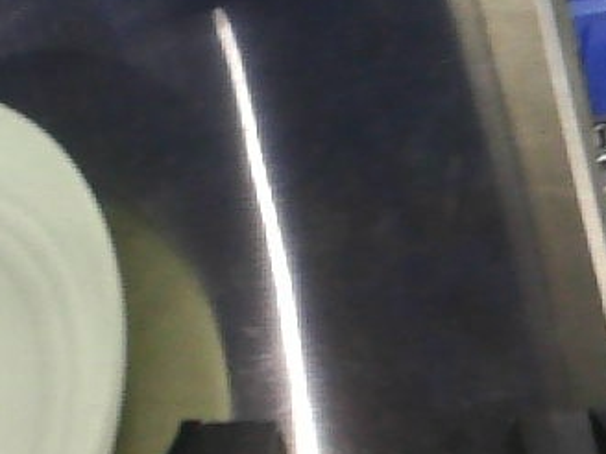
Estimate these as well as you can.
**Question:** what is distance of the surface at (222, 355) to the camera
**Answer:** 24.5cm

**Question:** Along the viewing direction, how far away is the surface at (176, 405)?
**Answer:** 24.2cm

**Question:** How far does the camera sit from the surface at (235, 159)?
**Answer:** 27.7cm

